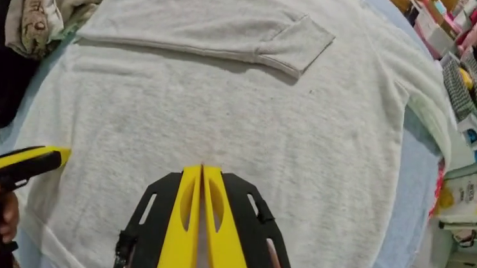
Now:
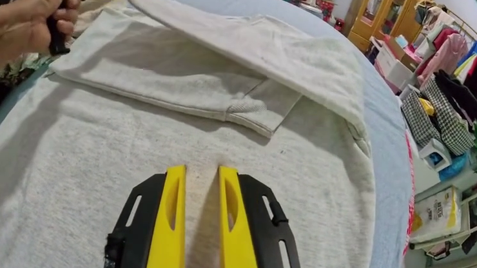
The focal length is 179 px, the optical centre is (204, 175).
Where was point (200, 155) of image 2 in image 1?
[230, 95]
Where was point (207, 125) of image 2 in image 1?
[236, 67]
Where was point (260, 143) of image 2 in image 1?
[288, 83]
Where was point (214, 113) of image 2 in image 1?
[243, 55]
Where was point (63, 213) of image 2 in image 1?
[106, 156]
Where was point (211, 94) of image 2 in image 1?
[239, 38]
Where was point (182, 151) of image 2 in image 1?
[213, 92]
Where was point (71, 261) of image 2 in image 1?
[113, 196]
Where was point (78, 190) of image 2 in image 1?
[119, 134]
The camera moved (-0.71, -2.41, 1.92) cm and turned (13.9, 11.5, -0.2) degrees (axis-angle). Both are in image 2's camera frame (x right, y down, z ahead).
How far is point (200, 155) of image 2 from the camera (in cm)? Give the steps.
In image 1: (230, 95)
Lens distortion: too large to triangulate
Estimated depth ≈ 21.7 cm
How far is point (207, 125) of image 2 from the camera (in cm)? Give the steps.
In image 1: (236, 67)
Lens distortion: too large to triangulate
Estimated depth ≈ 23.5 cm
